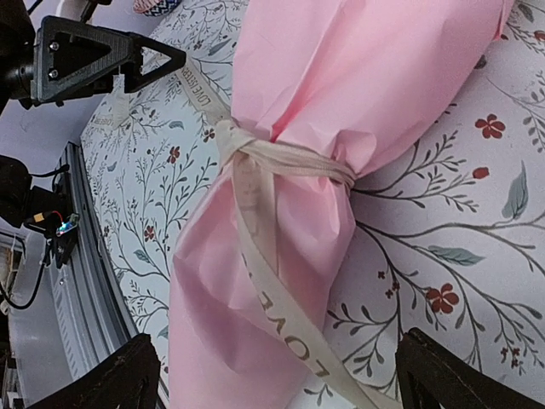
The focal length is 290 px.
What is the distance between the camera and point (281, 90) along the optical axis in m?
0.137

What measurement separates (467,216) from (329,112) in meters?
0.086

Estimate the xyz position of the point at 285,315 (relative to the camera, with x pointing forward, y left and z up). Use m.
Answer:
(0.096, -0.004, -0.039)

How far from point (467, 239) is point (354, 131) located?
7.8cm

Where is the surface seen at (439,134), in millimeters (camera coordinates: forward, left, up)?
(140, -92, 38)

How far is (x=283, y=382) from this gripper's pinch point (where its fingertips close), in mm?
38

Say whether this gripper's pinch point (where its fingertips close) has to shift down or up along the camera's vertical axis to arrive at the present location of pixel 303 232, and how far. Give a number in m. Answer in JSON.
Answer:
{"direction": "up", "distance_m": 0.041}

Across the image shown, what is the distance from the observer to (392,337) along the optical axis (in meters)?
0.123

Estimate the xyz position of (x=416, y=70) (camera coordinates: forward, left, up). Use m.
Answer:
(0.097, -0.056, 0.052)

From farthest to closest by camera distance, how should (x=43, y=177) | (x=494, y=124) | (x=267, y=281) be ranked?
1. (x=43, y=177)
2. (x=494, y=124)
3. (x=267, y=281)

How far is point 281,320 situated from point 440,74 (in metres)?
0.119

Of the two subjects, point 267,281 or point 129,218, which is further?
point 129,218

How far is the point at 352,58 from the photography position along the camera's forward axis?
4.36 inches

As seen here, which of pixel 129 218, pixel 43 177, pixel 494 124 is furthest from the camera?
pixel 43 177

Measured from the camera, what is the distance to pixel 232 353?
112mm

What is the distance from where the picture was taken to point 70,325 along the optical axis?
28.8cm

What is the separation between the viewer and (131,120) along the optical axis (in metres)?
0.348

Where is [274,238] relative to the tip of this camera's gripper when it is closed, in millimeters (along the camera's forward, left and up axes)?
(16, 1, 39)

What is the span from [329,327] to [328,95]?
11.4 centimetres

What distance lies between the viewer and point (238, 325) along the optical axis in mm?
116

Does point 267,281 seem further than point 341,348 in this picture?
No

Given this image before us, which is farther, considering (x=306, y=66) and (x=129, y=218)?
(x=129, y=218)

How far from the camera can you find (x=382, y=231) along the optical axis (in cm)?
14.3

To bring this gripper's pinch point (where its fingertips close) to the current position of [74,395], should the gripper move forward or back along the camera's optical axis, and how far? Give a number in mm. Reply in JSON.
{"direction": "back", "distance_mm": 43}

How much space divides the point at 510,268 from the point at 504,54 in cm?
13.3

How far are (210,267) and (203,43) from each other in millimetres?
304

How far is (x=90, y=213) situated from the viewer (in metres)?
0.336
